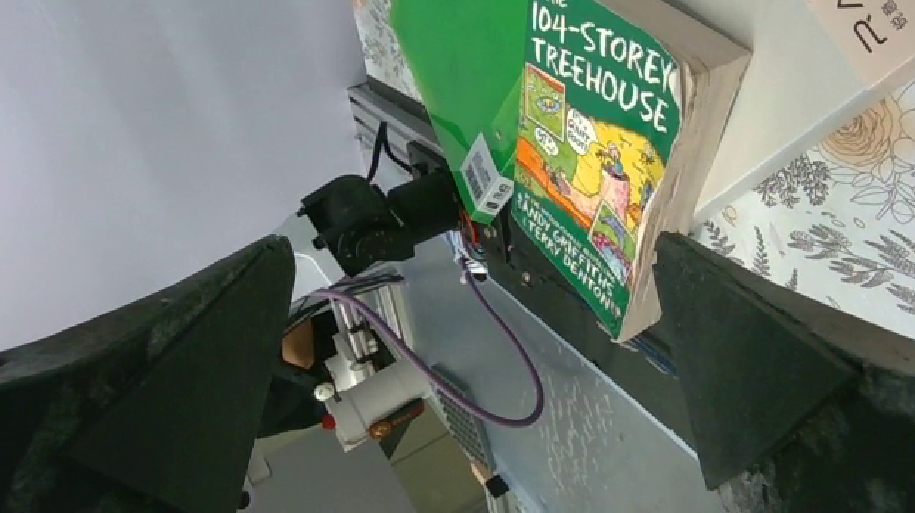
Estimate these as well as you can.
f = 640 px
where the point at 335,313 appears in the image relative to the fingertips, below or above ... below
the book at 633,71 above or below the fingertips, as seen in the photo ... above
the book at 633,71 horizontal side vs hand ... right
